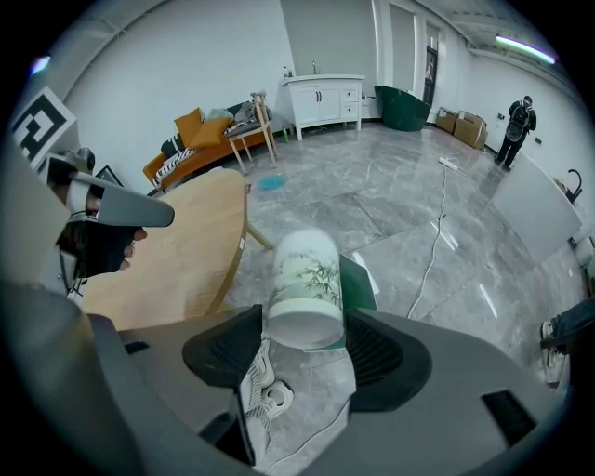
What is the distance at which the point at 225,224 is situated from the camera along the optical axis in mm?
206

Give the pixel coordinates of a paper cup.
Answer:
[306, 279]

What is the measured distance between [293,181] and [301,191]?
0.502 ft

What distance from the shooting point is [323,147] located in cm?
137.9

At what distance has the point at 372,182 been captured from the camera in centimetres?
90.1

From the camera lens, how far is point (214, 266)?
0.538 feet

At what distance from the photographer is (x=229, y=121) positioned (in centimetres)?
127.1

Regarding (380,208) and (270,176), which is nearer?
(380,208)

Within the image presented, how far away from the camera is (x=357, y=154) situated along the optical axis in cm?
118.4

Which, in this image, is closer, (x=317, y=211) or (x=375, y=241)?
(x=375, y=241)

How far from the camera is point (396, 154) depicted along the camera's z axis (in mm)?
1130

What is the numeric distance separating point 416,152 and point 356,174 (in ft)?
3.322

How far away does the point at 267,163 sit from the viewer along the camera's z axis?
134.0 cm

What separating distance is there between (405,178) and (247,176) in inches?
54.33

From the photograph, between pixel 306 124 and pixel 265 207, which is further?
pixel 306 124

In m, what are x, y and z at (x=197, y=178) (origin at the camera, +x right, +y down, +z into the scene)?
(-0.328, -0.196, 0.365)

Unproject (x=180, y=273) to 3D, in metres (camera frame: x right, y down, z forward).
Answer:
(-0.175, 0.049, 0.165)

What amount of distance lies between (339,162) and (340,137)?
0.777 meters
